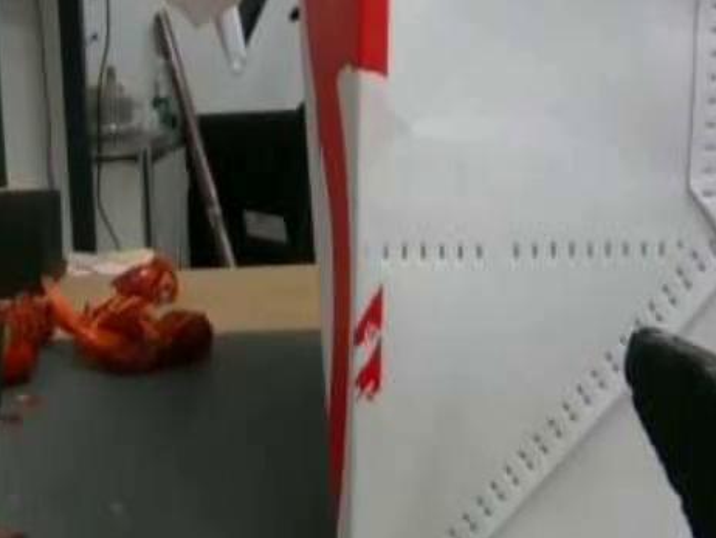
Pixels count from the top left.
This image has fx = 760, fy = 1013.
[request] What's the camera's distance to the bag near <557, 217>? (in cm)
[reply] 20.7 cm
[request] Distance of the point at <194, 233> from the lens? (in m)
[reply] 2.791 m
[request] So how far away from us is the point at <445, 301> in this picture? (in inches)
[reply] 8.1 in
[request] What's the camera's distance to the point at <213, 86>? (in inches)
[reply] 105.6 in
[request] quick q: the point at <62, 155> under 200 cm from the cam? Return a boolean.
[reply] true
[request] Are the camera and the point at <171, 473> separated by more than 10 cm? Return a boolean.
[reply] true
